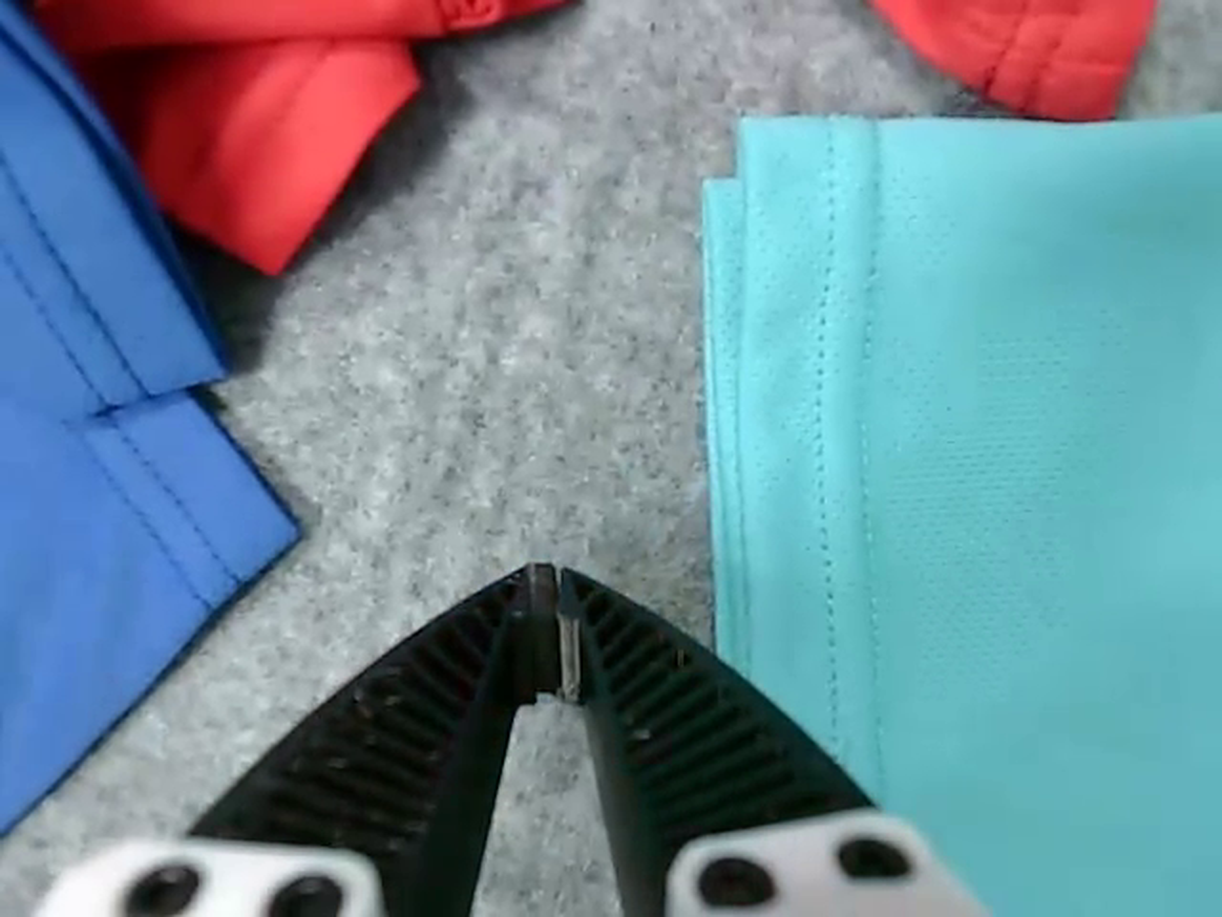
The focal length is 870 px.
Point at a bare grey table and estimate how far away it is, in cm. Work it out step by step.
Pixel: (495, 383)
Opposite edges: (236, 356), (709, 599)
Size in the image = sqrt((709 - 236)^2 + (599 - 356)^2) = 532 px
True size: about 8.5 cm
Depth = focal length * true size / size in the image = 870 * 8.5 / 532 = 13.9 cm
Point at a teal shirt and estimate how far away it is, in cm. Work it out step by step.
Pixel: (974, 537)
Opposite edges: (962, 121), (962, 874)
Size in the image = 874 - 121 = 753 px
True size: about 11.2 cm
Depth = focal length * true size / size in the image = 870 * 11.2 / 753 = 12.9 cm
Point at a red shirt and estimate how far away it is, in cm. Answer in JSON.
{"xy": [251, 132], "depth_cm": 12.4}
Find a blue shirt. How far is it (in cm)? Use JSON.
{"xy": [96, 537], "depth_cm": 13.8}
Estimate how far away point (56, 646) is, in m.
0.140
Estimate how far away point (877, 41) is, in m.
0.133
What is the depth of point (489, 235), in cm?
13.7
